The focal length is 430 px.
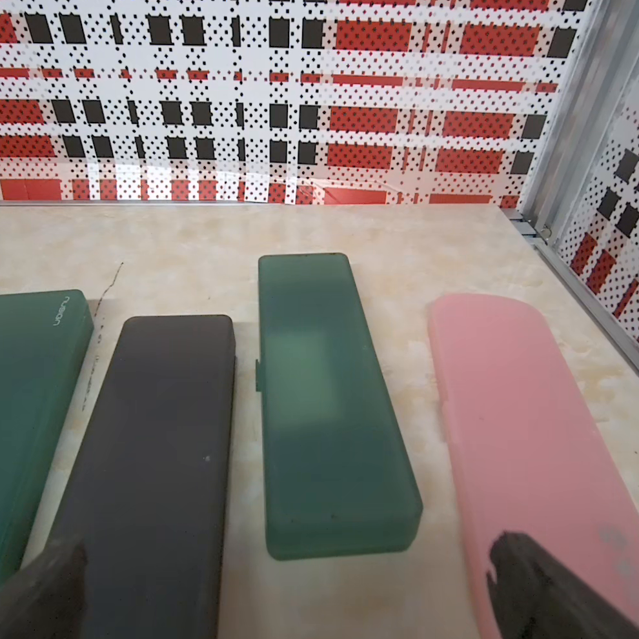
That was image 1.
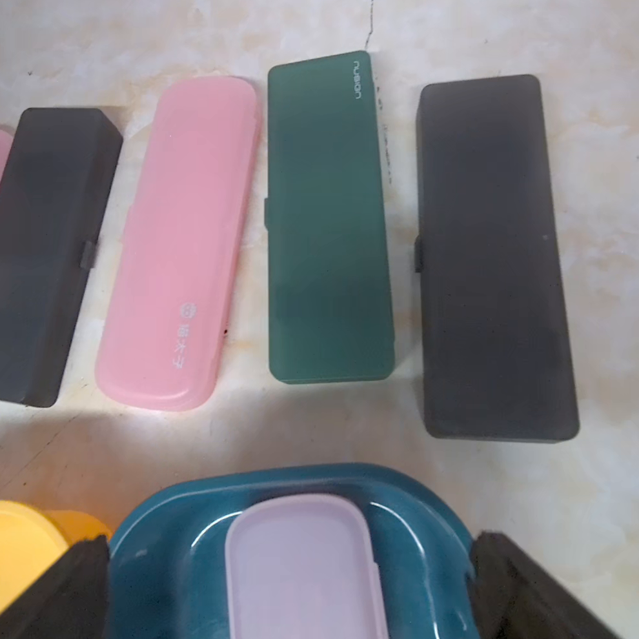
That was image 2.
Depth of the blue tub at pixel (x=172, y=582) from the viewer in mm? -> 234 millimetres.
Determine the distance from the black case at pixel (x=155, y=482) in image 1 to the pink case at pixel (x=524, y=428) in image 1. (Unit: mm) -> 206 millimetres.
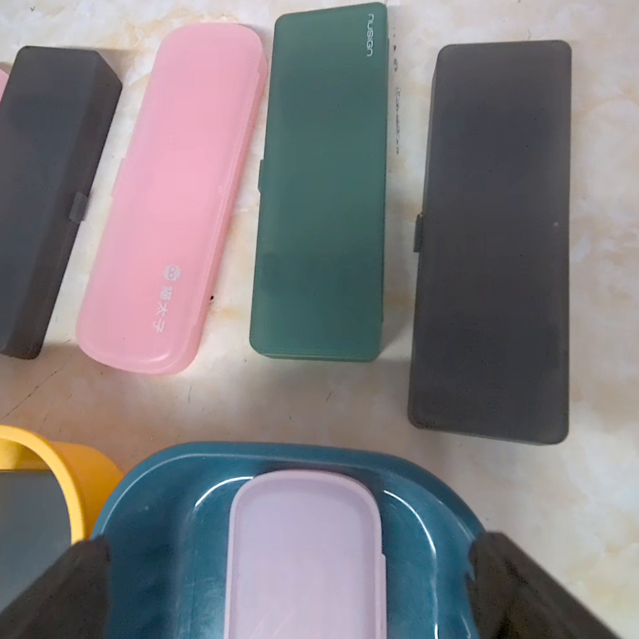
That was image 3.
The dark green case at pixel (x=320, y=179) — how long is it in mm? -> 205 millimetres.
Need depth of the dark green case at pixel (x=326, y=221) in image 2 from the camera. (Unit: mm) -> 267 millimetres.
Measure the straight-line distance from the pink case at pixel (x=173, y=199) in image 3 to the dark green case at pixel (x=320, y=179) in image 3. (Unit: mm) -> 94 millimetres.
